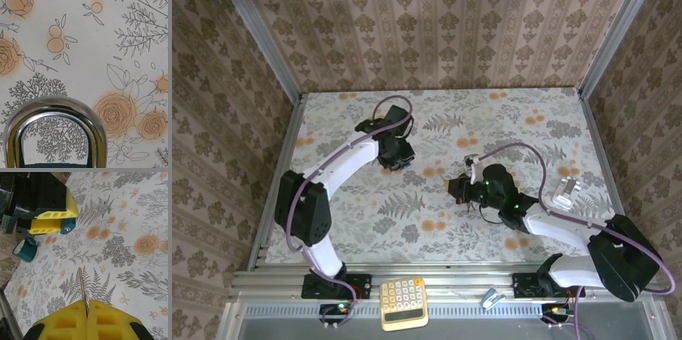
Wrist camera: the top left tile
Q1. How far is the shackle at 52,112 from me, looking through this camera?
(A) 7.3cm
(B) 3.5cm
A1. A

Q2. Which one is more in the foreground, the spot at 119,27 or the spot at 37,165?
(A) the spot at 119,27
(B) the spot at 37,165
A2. B

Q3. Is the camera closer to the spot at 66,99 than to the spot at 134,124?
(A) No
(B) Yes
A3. B

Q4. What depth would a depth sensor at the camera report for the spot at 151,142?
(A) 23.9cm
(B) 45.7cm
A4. A

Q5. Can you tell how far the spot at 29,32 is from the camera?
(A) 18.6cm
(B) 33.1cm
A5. A

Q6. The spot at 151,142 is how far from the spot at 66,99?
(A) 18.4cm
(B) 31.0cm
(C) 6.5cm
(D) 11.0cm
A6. A

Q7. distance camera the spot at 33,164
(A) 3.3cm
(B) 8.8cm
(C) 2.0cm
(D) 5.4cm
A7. B

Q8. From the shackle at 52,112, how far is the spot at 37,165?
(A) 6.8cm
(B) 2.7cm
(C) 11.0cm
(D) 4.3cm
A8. B

